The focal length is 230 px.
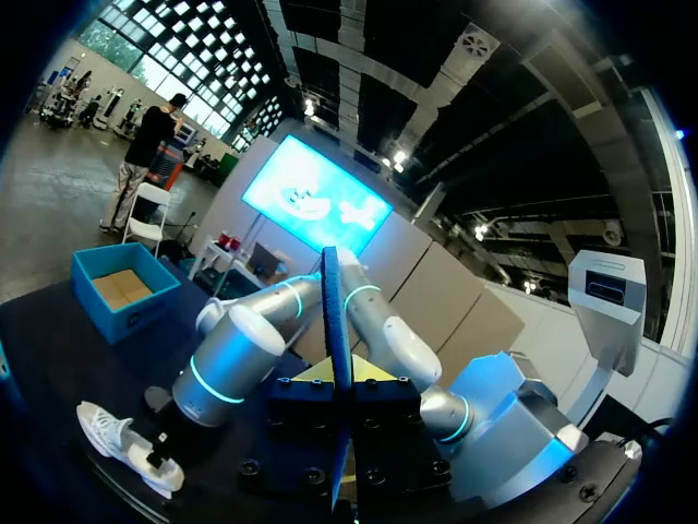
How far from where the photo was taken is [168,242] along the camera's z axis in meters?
2.342

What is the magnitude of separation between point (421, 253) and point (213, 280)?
6.602ft

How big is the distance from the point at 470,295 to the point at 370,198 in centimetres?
145.4

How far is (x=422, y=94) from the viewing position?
3348 mm

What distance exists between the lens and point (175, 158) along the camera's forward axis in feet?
7.436

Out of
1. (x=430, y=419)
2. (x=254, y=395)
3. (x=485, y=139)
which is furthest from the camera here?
(x=485, y=139)

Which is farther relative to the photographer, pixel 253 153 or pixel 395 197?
pixel 395 197

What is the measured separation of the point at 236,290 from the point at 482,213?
6407 mm

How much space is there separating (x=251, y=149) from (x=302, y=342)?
2.290m

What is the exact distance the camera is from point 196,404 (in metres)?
0.226

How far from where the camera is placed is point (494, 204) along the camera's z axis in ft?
15.751

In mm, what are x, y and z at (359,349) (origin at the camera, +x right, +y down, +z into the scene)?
(124, 841, 2253)

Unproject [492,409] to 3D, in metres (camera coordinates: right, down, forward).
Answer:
(0.313, 0.307, 0.353)

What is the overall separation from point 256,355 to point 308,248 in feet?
6.862

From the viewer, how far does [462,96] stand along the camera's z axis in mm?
2943

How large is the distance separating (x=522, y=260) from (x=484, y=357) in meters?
6.808

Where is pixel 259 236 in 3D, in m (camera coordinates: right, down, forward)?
(-0.932, -0.329, 2.304)

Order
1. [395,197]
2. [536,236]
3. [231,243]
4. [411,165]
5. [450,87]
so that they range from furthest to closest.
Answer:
[395,197], [411,165], [536,236], [450,87], [231,243]

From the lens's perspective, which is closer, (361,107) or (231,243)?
(231,243)

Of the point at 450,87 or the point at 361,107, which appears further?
the point at 361,107

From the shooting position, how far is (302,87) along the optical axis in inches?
208.41

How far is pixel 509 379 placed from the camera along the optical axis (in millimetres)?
365

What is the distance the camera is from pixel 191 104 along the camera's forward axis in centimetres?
398.8
